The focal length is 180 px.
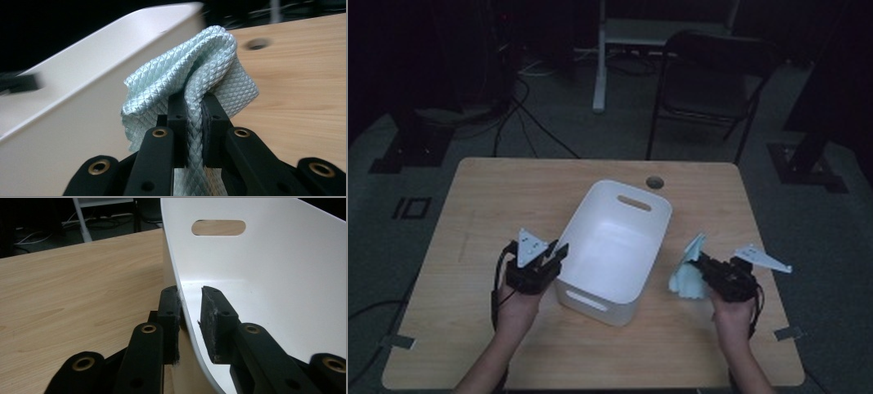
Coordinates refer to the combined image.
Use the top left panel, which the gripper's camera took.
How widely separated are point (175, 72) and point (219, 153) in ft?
0.15

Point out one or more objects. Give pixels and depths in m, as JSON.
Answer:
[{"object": "cloth", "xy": [196, 61], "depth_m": 0.098}]

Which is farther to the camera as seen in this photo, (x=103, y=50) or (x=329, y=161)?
(x=103, y=50)

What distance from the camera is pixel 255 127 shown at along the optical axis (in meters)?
0.22

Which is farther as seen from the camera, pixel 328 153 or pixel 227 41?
pixel 328 153

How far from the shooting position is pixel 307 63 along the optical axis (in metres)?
0.27

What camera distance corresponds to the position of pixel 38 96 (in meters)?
0.28

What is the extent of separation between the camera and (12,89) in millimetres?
229

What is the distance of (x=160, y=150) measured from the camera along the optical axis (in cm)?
6.2

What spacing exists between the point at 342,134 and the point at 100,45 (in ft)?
1.14

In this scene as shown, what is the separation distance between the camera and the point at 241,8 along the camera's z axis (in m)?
1.57

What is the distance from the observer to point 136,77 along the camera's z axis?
0.325 feet

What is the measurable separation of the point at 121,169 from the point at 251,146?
47 millimetres

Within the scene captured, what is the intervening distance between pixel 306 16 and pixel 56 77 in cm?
195.4

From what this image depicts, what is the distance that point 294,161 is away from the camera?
6.92 inches

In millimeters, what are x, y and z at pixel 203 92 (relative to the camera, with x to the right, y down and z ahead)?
(16, -3, 95)

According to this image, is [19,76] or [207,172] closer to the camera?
[207,172]

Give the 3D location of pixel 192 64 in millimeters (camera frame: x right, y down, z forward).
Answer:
(11, -18, 97)
